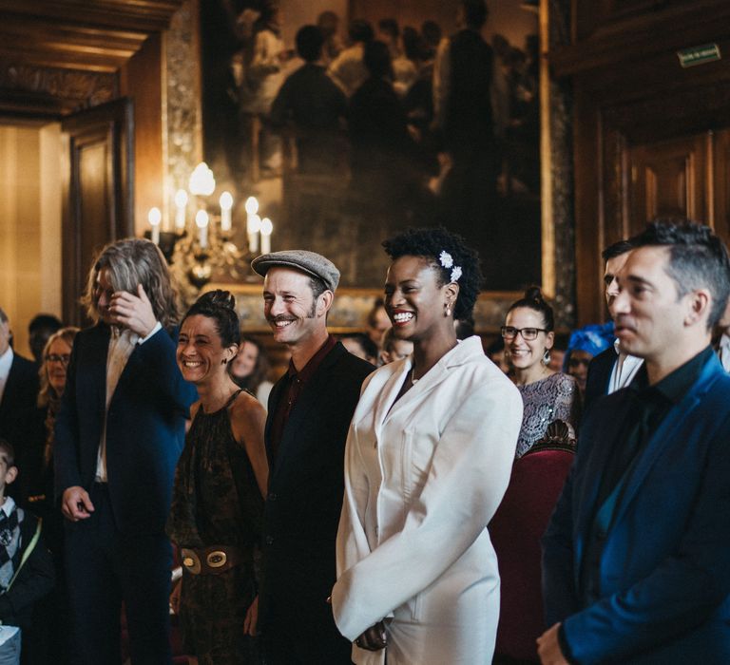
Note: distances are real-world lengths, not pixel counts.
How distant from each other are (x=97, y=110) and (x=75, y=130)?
1.01ft

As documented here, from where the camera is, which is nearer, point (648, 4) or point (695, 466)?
point (695, 466)

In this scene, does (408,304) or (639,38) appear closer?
(408,304)

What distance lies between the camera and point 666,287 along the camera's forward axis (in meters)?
2.15

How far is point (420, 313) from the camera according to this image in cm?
287

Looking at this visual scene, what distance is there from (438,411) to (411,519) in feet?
0.97

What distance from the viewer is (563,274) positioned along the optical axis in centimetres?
1066

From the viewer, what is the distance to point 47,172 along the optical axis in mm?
10094

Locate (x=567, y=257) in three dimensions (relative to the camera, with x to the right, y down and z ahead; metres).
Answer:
(2.11, -0.77, 10.69)

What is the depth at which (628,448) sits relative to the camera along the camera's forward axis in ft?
7.14

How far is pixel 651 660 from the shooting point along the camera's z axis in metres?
2.05

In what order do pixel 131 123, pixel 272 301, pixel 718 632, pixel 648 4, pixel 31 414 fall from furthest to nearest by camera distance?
1. pixel 648 4
2. pixel 131 123
3. pixel 31 414
4. pixel 272 301
5. pixel 718 632

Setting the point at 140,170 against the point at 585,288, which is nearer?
the point at 140,170

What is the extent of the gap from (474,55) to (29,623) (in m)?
7.64

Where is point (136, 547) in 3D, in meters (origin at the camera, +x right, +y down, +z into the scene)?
(-0.89, 0.84, 4.01)

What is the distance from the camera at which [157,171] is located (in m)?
8.75

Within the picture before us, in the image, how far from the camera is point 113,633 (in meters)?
4.11

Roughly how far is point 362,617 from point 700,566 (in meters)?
0.97

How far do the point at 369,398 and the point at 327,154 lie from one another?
22.9ft

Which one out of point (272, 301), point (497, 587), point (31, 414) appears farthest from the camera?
point (31, 414)

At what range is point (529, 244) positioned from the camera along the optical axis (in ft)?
34.7

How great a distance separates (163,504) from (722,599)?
8.32 feet

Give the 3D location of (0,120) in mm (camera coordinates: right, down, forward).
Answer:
(-2990, -1742, 8445)
